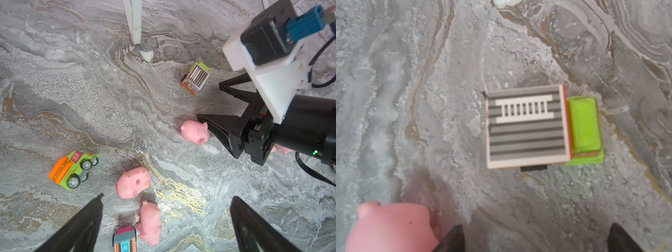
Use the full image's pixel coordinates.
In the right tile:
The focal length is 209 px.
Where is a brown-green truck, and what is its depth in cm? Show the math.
Location: (527, 126)
Opposite edges: (486, 130), (598, 122)
Span in pixels = sqrt((598 - 486)^2 + (130 - 122)^2) = 112 px
Physical span: about 4.3 cm
Depth = focal length * physical span / span in pixels = 209 * 4.3 / 112 = 8.0 cm
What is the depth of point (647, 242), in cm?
9.8
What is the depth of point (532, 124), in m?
0.07
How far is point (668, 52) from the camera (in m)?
0.11
